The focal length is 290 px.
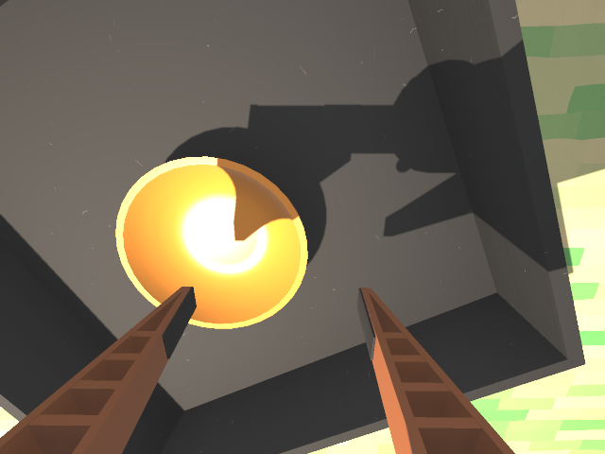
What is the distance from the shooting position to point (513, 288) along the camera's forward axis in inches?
5.51

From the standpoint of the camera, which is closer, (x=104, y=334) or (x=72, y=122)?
(x=72, y=122)

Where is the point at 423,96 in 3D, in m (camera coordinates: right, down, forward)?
(0.052, -0.056, 0.127)

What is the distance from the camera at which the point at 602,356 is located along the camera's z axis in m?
0.185

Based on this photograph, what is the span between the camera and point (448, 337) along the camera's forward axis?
0.154 metres

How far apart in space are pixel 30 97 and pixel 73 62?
0.026 meters

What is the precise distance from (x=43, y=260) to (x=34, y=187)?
41 millimetres

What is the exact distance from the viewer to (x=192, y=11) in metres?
0.115

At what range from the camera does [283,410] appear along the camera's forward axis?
0.535 feet

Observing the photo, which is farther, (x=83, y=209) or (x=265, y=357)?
(x=265, y=357)

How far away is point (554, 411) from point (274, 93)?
0.275 metres

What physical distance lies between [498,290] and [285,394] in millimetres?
134

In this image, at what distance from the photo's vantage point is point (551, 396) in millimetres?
198

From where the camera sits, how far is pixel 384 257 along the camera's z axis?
0.511ft

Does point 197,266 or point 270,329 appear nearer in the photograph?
point 197,266

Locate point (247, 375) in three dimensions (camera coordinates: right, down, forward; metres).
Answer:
(-0.035, 0.095, 0.187)

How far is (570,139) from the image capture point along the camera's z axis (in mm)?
136
